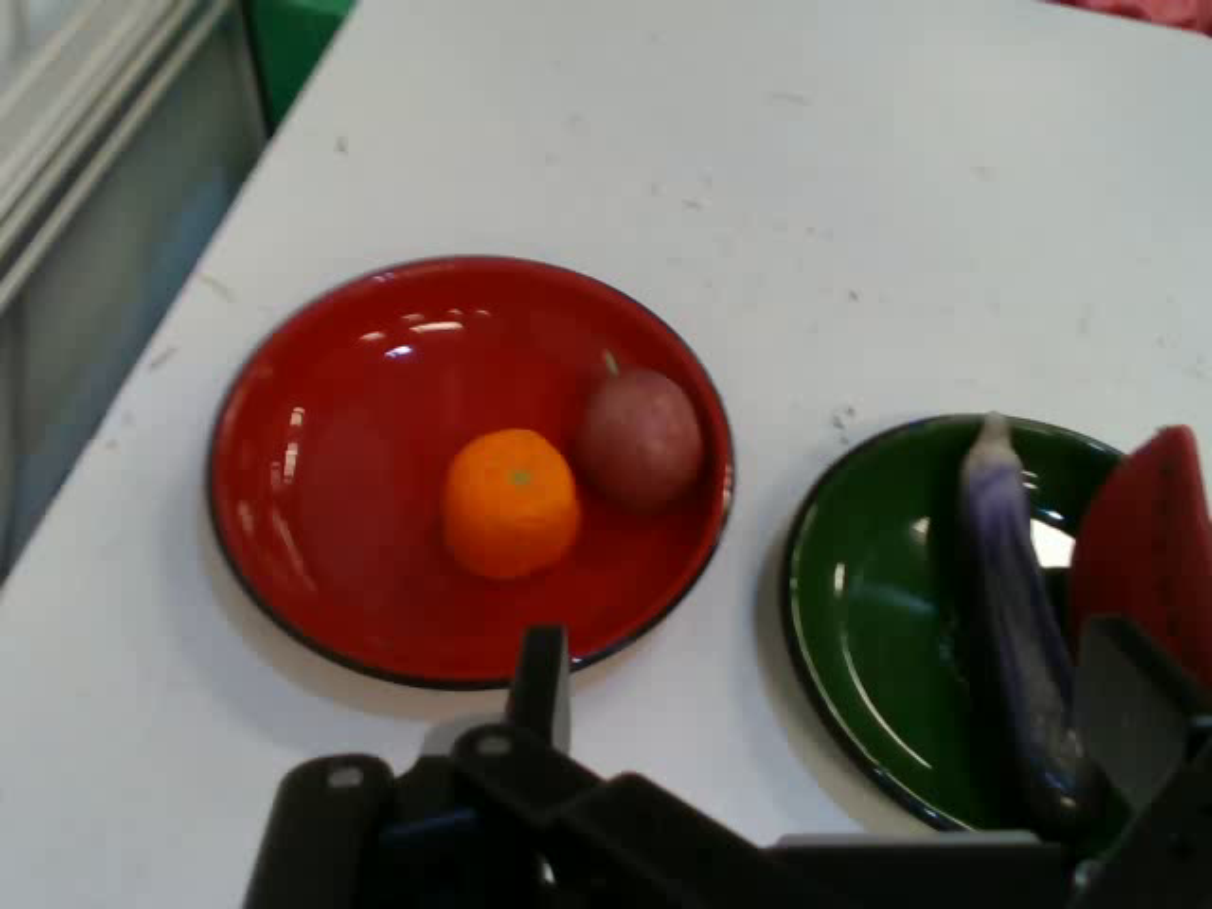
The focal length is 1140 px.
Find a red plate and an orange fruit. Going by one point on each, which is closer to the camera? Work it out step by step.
Red plate: at (324, 476), depth ~ 56.1 cm
Orange fruit: at (508, 500), depth ~ 50.3 cm
Comparison: 50.3 < 56.1
Answer: orange fruit
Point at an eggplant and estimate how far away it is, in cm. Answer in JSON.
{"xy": [1014, 606], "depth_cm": 51.4}
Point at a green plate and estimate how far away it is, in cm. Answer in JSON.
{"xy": [862, 589], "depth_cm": 55.0}
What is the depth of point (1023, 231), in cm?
71.0
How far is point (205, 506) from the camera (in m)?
0.552
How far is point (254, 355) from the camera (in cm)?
55.9
